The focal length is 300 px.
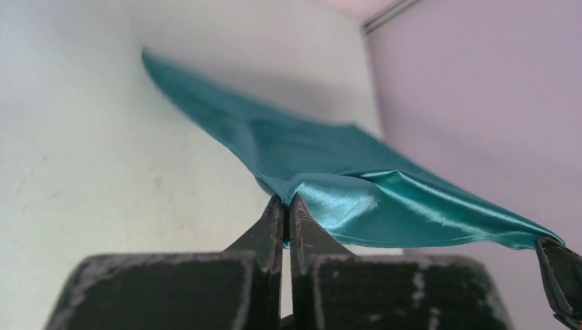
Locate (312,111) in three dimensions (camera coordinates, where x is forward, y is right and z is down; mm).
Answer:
(684, 47, -128)

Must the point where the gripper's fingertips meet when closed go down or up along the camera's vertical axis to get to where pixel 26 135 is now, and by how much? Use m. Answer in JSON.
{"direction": "up", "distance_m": 0.055}

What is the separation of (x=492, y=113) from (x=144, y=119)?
71.7 centimetres

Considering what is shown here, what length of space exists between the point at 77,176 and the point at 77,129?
6.4cm

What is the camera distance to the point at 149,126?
455mm

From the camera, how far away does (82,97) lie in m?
0.41

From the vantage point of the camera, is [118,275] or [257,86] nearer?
[118,275]

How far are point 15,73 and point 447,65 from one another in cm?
83.8

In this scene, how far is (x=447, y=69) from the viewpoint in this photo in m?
0.74

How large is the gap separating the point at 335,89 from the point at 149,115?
1.489ft

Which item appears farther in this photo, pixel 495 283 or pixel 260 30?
pixel 495 283

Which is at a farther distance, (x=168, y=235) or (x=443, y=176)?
(x=443, y=176)

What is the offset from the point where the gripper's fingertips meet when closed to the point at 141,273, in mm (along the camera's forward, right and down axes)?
(-116, -16, -6)

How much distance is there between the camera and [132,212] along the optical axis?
16.56 inches

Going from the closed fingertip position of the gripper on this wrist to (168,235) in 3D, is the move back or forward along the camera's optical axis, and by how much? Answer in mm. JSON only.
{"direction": "forward", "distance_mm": 295}

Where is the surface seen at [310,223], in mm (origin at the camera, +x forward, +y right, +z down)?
(103, 6, 20)

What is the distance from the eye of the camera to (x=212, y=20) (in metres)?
0.56

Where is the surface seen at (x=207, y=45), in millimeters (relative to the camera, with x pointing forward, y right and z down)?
(543, -157, -224)

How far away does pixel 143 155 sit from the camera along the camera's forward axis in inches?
17.42

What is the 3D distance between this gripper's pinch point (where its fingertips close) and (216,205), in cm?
37.5

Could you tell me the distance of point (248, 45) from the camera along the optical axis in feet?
1.98

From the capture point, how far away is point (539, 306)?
1.997 ft

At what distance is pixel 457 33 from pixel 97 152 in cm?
80.3

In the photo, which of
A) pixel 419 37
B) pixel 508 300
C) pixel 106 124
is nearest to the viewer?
pixel 106 124

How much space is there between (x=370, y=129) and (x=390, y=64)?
8.51 inches

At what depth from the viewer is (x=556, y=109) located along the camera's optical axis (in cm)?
58.0

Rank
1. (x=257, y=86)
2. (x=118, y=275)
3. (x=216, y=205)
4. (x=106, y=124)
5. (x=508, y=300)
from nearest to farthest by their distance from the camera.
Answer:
(x=118, y=275)
(x=106, y=124)
(x=216, y=205)
(x=257, y=86)
(x=508, y=300)
